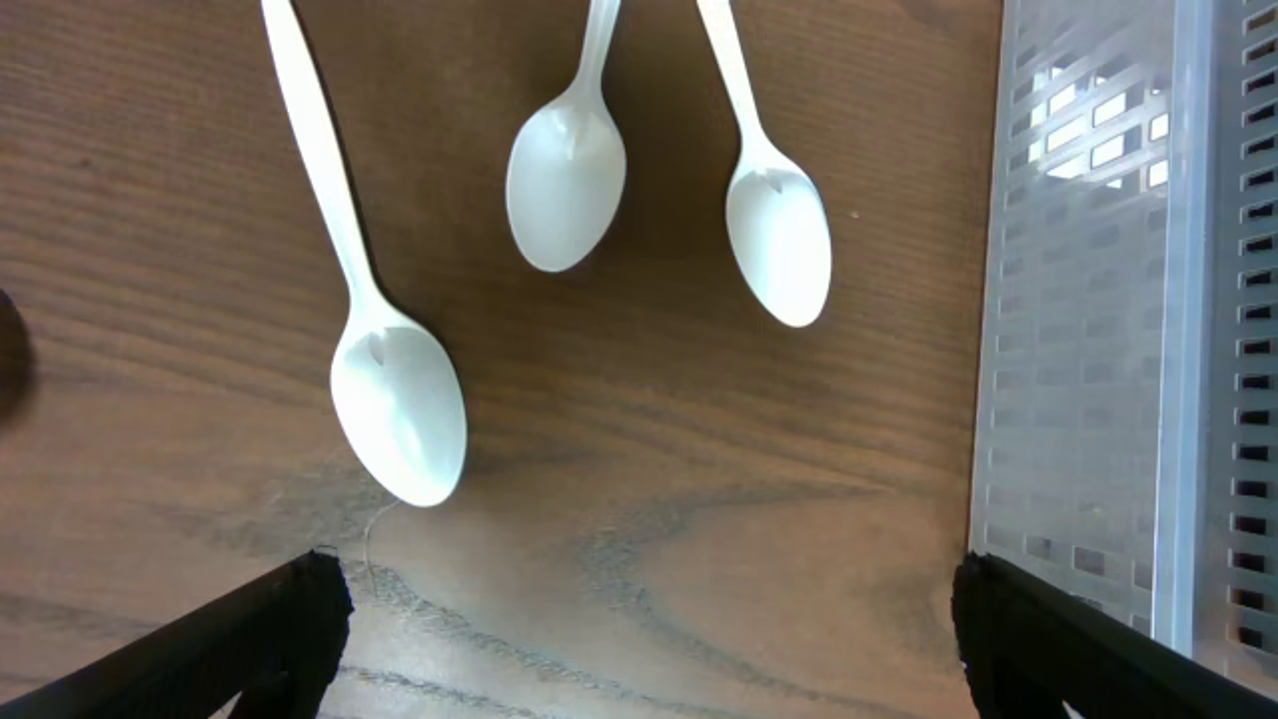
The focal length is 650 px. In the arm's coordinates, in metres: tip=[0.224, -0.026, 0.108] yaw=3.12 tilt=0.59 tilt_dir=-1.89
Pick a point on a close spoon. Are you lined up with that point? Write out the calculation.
Close spoon: at (396, 390)
Where the gripper would land: (568, 499)
Offset right in the picture ≈ -0.055 m
Offset up in the picture ≈ 0.035 m
Picture right, in the arm's axes = (cos(yaw), sin(yaw)) = (cos(3.12), sin(3.12)) = (-1.000, 0.022)
Picture up, in the arm's axes = (-sin(yaw), cos(yaw)) = (-0.022, -1.000)
Move = offset right × picture right + offset up × picture up = -0.055 × (-1.000, 0.022) + 0.035 × (-0.022, -1.000) = (0.054, -0.036) m
New position = tip + move = (0.224, -0.026) + (0.054, -0.036) = (0.278, -0.062) m
Distance to move = √(0.054² + (-0.036)²) = 0.065 m
Lined up (within 0.02 m)? 0.065 ≥ 0.02, so no
